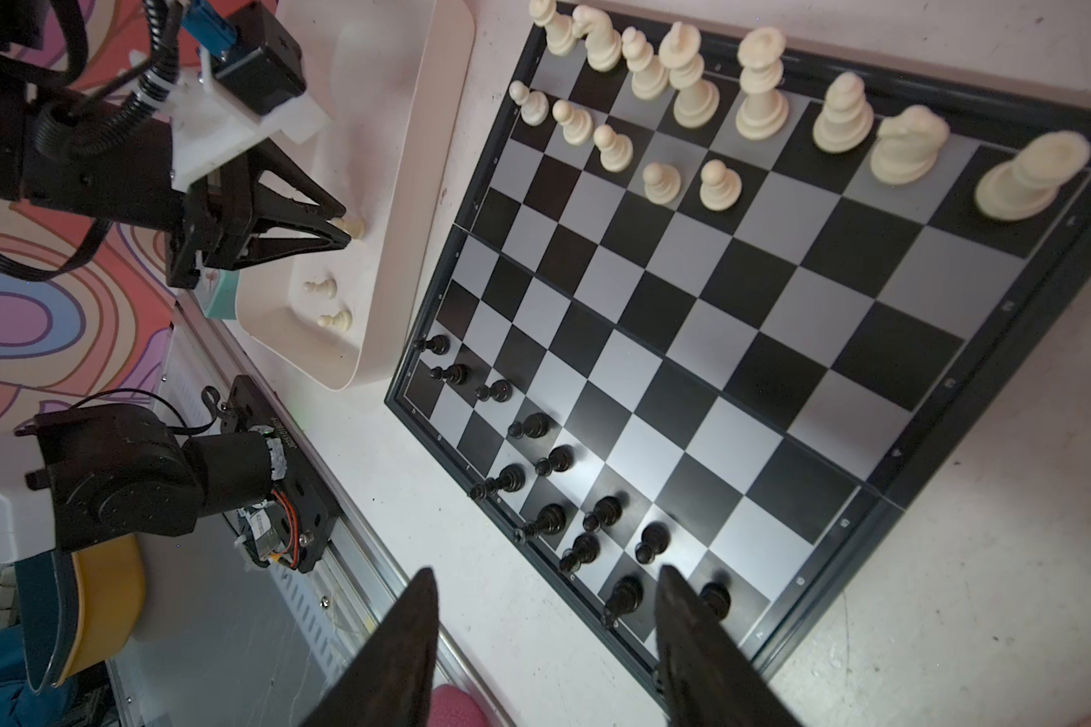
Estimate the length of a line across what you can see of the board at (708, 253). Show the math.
Physical size ≈ 21.8 cm
Opposite edges: (543, 123), (953, 447)
Apparent size = √((953 − 543)² + (447 − 123)²) = 523 px
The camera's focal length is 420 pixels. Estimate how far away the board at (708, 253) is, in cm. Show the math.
Depth = focal length × physical size ÷ apparent size = 420 × 21.8 ÷ 523 = 17.5 cm
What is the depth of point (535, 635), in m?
0.25
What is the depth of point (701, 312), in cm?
18.2
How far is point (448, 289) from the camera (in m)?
0.26
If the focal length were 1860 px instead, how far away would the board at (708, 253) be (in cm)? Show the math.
Depth = focal length × physical size ÷ apparent size = 1860 × 21.8 ÷ 523 = 77.5 cm
